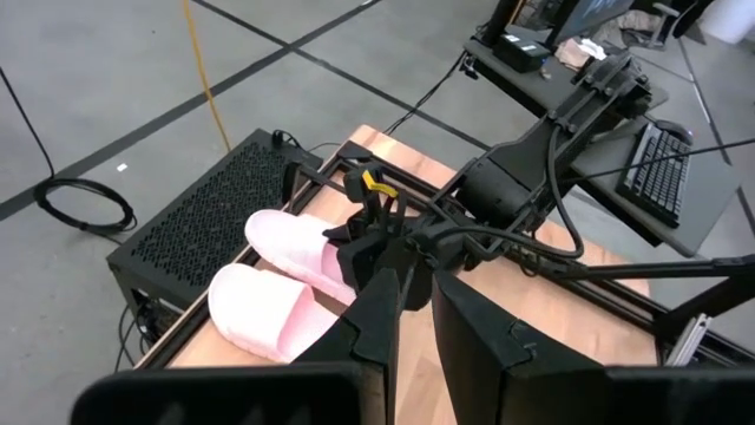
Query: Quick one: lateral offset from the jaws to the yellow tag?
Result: Left: 0.017m
